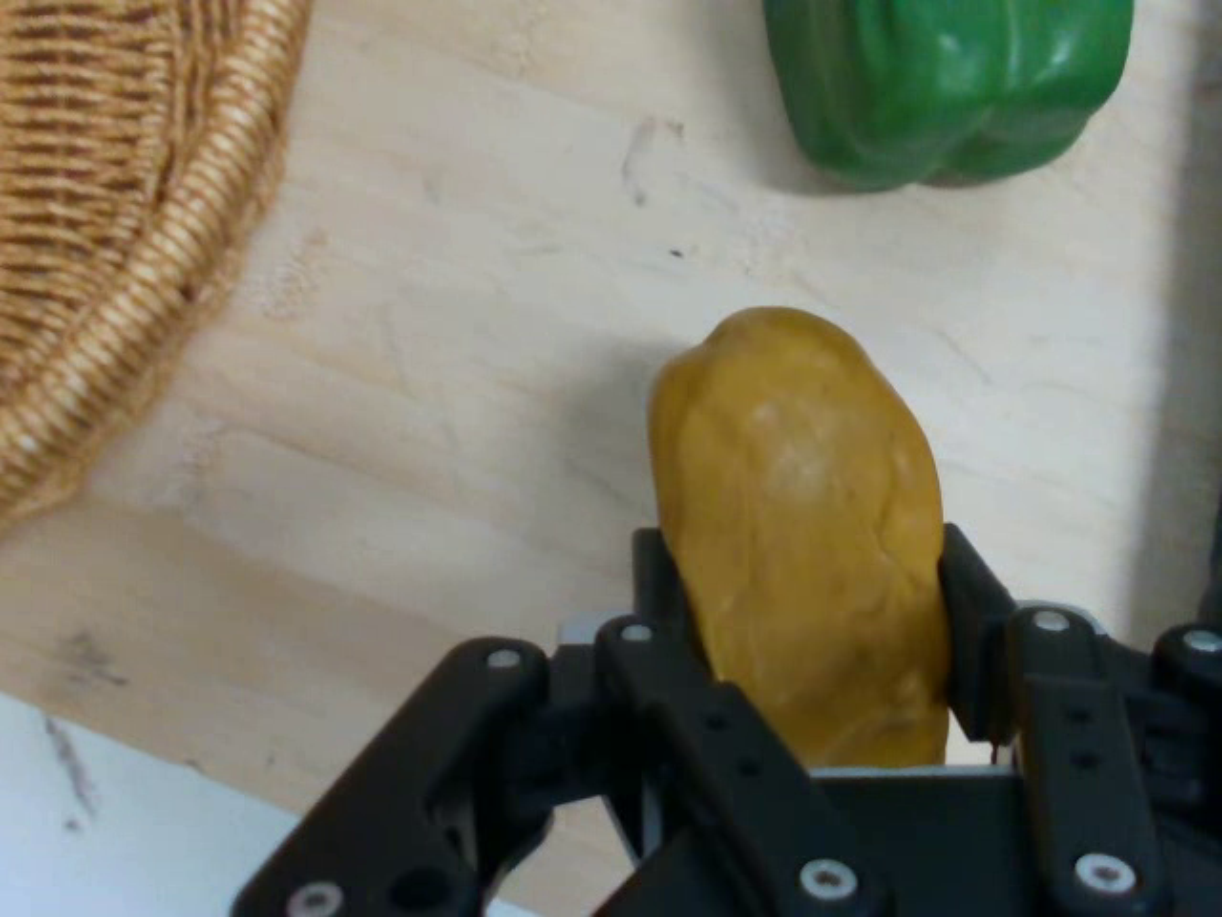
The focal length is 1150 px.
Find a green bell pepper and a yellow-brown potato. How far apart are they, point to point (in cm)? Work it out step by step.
Green bell pepper: at (944, 83), depth: about 22.1 cm
Yellow-brown potato: at (802, 528), depth: about 16.9 cm
Offset across the image: about 8.9 cm
Depth offset = 22.1 - 16.9 = 5.2 cm
Total distance = sqrt(offset across the image^2 + depth offset^2) = sqrt(8.9^2 + 5.2^2) = 10.3 cm
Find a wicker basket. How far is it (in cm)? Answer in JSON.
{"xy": [117, 213], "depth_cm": 25.1}
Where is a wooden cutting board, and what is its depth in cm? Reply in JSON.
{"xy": [438, 381], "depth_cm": 25.9}
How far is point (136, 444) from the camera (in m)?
0.257
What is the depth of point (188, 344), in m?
0.260
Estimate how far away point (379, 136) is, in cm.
26.5
